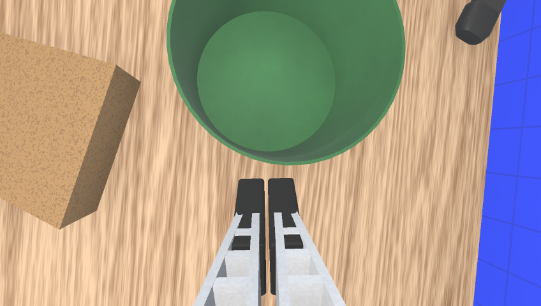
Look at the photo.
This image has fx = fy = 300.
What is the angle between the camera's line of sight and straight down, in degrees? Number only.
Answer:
8
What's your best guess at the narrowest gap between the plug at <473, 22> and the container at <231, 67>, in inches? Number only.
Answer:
3.7
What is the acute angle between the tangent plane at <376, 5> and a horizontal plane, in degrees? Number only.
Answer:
90
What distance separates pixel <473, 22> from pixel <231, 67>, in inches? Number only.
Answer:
6.8
